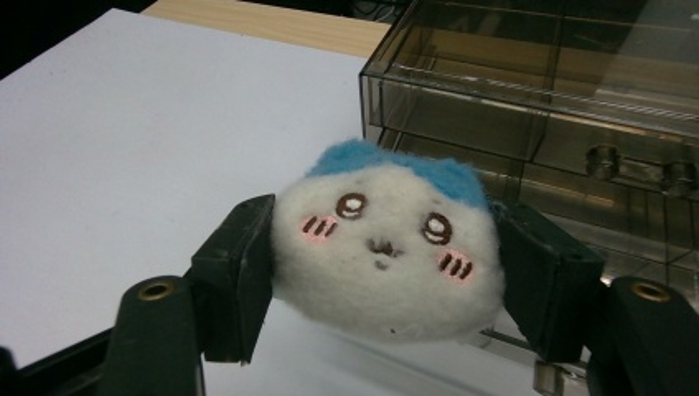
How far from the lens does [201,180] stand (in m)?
0.269

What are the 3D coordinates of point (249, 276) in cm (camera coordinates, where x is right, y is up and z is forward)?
(-1.9, -1.5, 6.9)

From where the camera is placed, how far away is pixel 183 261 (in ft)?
0.754

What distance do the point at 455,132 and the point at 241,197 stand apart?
15.8 cm

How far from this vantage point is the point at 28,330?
0.212m

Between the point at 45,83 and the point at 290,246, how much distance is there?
0.433 meters

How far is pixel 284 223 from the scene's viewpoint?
79 millimetres

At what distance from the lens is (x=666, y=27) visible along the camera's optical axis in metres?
0.200

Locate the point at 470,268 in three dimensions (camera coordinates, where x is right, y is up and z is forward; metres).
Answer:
(0.025, -0.014, 0.072)

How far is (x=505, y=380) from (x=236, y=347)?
160 millimetres

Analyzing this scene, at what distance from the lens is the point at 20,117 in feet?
1.092

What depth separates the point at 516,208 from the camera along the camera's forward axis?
3.33 inches

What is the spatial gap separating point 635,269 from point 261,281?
182 millimetres

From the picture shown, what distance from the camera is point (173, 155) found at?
28.7 centimetres

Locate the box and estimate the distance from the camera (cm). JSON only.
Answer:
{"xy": [543, 99], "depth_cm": 14.1}

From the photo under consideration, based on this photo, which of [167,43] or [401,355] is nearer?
[401,355]

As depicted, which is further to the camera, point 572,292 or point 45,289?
point 45,289

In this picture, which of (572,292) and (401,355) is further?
(401,355)
